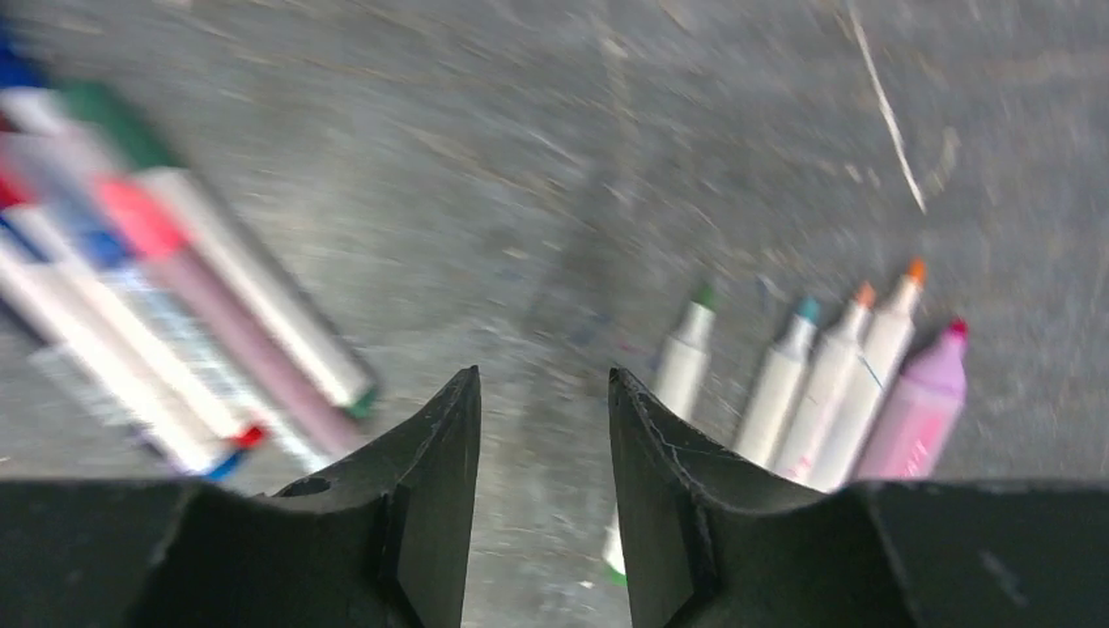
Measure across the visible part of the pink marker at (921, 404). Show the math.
True span ≈ 2.3 cm
Edges: (892, 391), (955, 421)
Apparent span = √((955 − 892)² + (421 − 391)²) = 70 px
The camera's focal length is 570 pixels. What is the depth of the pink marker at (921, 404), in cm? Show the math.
Depth = focal length × true span / apparent span = 570 × 2.3 / 70 = 18.7 cm
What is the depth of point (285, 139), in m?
0.17
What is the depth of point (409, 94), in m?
0.17
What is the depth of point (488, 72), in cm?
16.9
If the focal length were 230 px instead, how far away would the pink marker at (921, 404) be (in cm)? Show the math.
Depth = focal length × true span / apparent span = 230 × 2.3 / 70 = 7.6 cm
